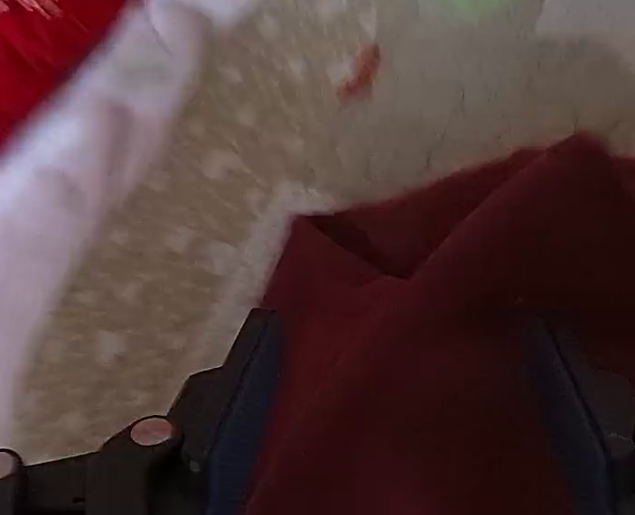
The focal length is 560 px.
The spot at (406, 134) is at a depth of 21.1 cm.
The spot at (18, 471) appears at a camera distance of 7.4 cm.
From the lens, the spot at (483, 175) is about 16.1 cm away.
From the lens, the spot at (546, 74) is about 18.8 cm away.
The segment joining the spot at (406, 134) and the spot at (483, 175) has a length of 5.8 cm.
